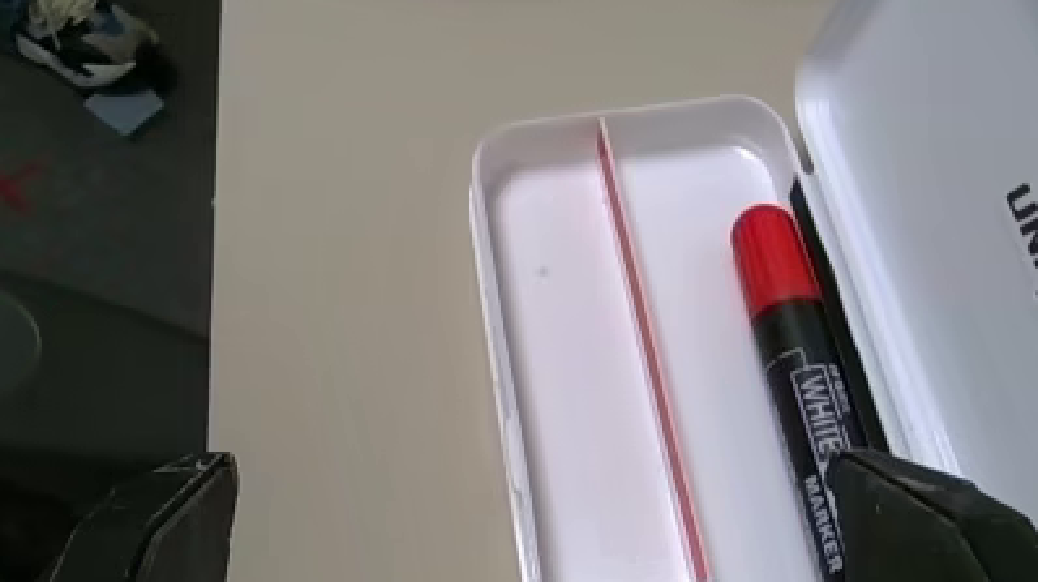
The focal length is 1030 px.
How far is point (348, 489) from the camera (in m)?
0.247
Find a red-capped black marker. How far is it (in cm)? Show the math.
Pixel: (820, 424)
Edge pixels: (790, 459), (863, 439)
Size in the image = sqrt((863 - 790)^2 + (459 - 439)^2) = 76 px
True size: about 1.6 cm
Depth = focal length * true size / size in the image = 1030 * 1.6 / 76 = 21.7 cm
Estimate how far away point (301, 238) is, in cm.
27.9
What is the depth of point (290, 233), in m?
0.280
